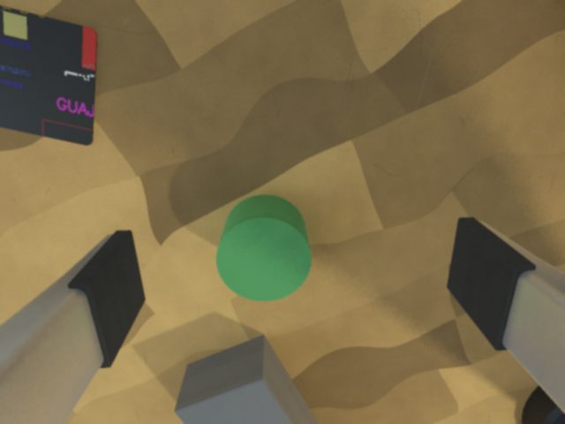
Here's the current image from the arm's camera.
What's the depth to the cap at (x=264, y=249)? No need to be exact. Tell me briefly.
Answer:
The camera is 17cm from the cap at (x=264, y=249).
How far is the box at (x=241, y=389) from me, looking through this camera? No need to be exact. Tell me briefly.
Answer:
Estimated at 20cm.
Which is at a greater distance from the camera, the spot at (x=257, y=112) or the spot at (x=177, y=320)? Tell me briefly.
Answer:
The spot at (x=177, y=320) is the more distant one.
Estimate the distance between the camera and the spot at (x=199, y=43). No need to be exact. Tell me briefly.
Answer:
Estimated at 17cm.
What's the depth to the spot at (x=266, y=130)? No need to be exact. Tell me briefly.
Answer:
18cm.
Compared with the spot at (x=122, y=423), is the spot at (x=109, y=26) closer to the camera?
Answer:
yes
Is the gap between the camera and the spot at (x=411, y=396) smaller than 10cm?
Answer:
no
